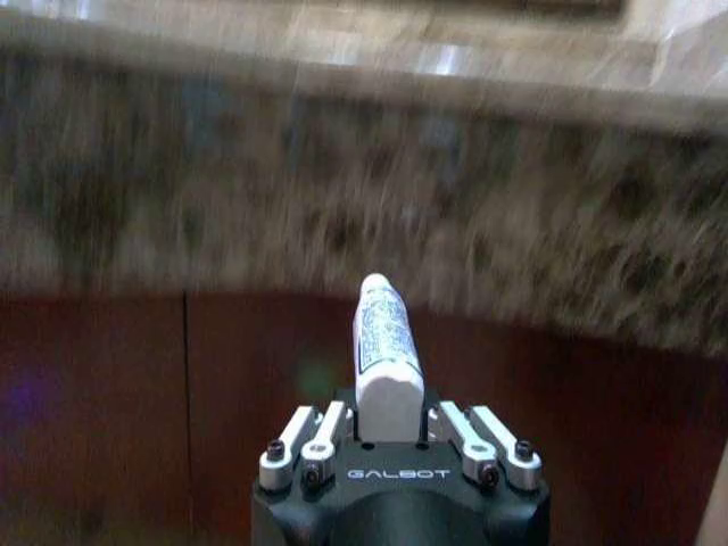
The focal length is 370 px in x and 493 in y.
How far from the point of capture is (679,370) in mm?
428

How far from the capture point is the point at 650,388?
44.7cm
